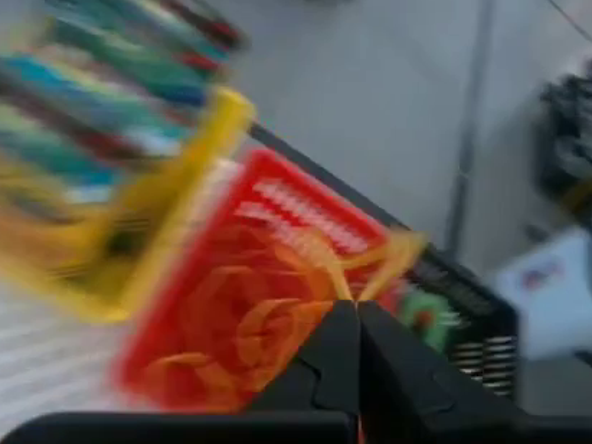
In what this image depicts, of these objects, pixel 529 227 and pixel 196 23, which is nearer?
pixel 196 23

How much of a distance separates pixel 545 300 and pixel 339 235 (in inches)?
58.81

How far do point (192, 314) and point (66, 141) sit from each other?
12.1cm

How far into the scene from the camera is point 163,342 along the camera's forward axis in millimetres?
242

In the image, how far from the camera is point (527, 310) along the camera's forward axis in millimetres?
1586

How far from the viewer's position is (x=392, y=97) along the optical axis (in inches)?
86.47

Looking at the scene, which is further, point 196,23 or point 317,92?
point 317,92

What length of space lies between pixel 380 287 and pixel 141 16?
7.96 inches

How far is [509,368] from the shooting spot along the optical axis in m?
0.300

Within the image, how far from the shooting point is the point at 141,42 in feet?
0.658

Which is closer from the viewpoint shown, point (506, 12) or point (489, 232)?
point (489, 232)

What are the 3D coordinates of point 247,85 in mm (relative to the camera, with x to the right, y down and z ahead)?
(-180, -506, 1769)

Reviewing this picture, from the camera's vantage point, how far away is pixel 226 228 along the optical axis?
29.4 centimetres

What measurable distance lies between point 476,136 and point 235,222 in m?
2.371

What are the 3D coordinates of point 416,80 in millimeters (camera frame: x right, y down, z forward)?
(621, -723, 2378)

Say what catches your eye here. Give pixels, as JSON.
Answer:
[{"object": "yellow-orange rubber band", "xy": [385, 260]}]

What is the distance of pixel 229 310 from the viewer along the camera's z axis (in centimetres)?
27.1

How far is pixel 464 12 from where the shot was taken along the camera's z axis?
9.987 ft
